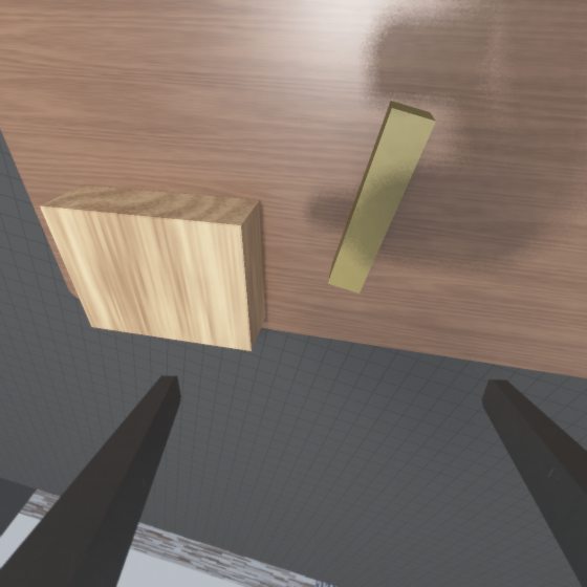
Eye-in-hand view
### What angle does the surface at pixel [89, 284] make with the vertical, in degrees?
approximately 90°

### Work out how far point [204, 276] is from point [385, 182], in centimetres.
approximately 12.0 cm

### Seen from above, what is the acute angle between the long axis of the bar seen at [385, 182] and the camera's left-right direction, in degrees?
approximately 77°

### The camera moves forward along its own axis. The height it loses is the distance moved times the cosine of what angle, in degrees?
approximately 37°

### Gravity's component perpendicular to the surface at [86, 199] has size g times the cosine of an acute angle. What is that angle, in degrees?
approximately 90°

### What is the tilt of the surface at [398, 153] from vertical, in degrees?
approximately 90°

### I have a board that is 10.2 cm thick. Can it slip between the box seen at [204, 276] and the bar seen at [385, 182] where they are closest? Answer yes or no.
no

